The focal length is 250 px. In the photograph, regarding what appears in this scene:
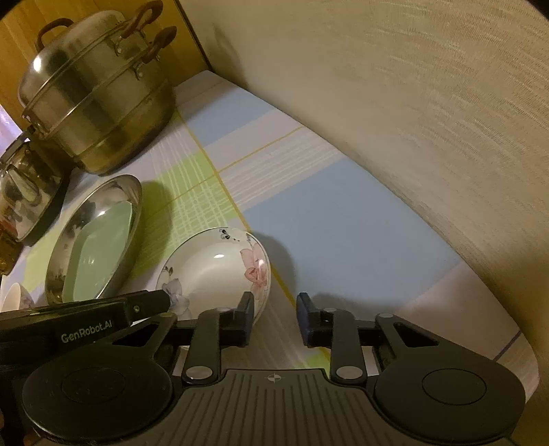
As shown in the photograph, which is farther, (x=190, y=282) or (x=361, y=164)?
(x=361, y=164)

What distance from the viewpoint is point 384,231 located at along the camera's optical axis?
0.631 feet

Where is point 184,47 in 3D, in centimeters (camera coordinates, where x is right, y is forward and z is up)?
(-22.4, 48.9, 48.0)

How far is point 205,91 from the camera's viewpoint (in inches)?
17.93

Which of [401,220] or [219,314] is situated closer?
[219,314]

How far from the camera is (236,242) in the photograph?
21.1 centimetres

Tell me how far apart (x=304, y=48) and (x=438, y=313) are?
25.0 centimetres

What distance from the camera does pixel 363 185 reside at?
0.726 ft

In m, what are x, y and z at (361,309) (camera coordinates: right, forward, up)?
(0.062, 0.168, -0.050)

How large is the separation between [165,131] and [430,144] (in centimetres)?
42.6

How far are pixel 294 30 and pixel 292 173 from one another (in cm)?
14.8

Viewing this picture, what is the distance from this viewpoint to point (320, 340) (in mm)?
92

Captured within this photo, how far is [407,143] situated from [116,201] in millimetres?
351

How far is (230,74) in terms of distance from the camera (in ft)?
1.492

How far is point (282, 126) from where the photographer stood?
30.4 cm

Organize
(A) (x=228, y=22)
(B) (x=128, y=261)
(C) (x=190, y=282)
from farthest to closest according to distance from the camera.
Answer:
(A) (x=228, y=22) → (B) (x=128, y=261) → (C) (x=190, y=282)

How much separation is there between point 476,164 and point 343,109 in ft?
0.450

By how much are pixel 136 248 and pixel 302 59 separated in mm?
260

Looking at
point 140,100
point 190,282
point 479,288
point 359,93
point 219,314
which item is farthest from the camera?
point 140,100

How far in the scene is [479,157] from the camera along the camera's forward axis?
0.105 m

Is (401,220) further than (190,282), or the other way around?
(190,282)

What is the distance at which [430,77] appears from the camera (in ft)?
0.338

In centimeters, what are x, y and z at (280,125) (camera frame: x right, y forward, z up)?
(1.0, 30.6, 14.3)
